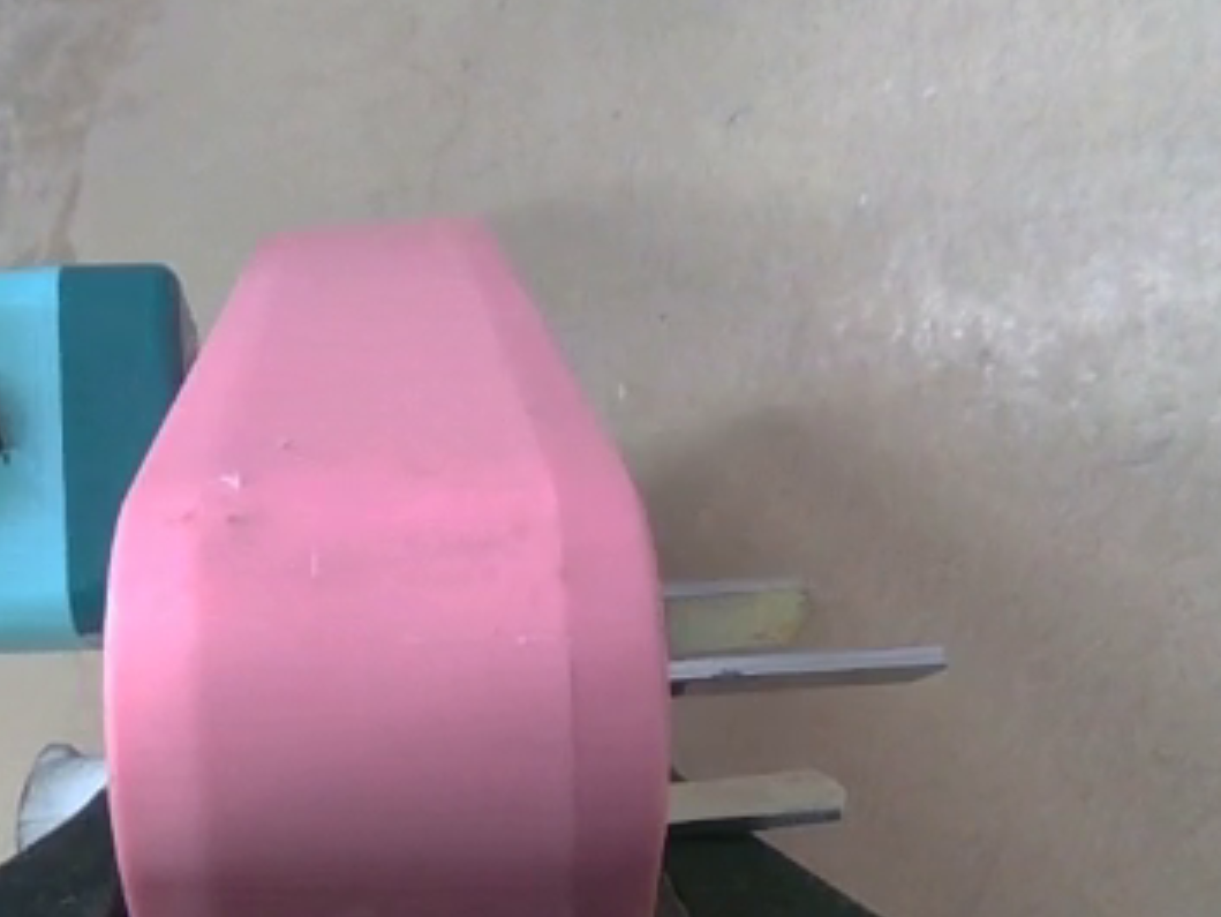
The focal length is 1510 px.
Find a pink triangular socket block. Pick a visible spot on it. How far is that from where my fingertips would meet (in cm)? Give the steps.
Where the fingertips would meet: at (402, 768), depth ≈ 14.8 cm
Pink triangular socket block: at (389, 652), depth ≈ 8.0 cm
Ahead = object depth - fingertip depth = 8.0 - 14.8 = -6.8 cm
Right of the fingertips ≈ 0.0 cm
Down from the fingertips ≈ -1.8 cm
Distance = √(ahead² + right² + down²) = √((-6.8)² + 0.0² + (-1.8)²) = 7.0 cm
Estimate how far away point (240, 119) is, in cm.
33.3
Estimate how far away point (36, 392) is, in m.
0.160
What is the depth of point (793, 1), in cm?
22.5
